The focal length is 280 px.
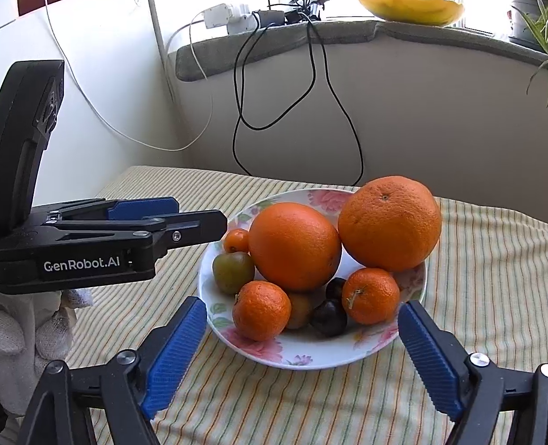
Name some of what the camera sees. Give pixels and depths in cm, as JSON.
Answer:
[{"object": "green fruit", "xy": [233, 272], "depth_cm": 19.5}, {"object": "floral white plate", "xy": [312, 354], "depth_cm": 15.1}]

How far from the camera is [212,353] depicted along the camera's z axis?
0.19 meters

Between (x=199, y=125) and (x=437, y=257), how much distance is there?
54.3 centimetres

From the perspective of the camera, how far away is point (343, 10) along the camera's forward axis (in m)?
0.81

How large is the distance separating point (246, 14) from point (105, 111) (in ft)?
1.06

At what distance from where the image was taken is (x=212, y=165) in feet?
2.10

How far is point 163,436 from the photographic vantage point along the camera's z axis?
0.14 meters

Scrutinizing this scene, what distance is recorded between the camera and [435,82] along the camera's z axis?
32.6cm

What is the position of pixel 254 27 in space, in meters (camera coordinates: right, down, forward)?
(-0.046, -0.369, 0.427)

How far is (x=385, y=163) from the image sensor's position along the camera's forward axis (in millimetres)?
458

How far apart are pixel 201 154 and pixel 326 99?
1.097 feet

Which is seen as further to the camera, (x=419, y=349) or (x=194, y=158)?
(x=194, y=158)

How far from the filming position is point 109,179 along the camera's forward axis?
1.541 ft

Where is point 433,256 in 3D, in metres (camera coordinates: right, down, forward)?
(0.141, 0.030, 0.215)

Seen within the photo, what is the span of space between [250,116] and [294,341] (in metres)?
0.45

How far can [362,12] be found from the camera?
815 mm

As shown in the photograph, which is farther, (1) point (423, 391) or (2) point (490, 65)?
(2) point (490, 65)

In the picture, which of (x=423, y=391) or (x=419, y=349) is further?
(x=423, y=391)
